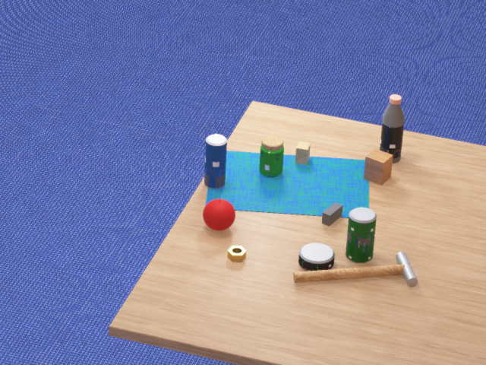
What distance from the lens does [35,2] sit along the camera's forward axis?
7461 millimetres

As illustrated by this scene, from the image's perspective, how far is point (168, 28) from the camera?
733.5 cm

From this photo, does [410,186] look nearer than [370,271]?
No

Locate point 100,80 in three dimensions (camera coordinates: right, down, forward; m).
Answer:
(-0.490, -0.349, 6.988)

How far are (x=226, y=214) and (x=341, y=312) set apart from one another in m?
0.414

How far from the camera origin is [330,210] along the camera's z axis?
16.411 ft

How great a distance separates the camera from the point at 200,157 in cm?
658.9

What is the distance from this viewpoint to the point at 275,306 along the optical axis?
4705 millimetres

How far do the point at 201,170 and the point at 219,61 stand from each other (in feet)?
2.392

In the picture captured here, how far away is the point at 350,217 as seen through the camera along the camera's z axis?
15.816ft

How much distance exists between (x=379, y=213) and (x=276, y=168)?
0.968ft

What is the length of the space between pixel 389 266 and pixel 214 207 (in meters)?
0.451

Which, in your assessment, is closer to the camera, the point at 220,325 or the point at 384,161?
the point at 220,325

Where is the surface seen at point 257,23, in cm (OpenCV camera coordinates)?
(5.4, -57.6, 739.4)

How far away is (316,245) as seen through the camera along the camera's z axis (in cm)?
486.3

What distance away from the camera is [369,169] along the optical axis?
5.167m

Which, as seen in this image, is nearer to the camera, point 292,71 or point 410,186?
point 410,186
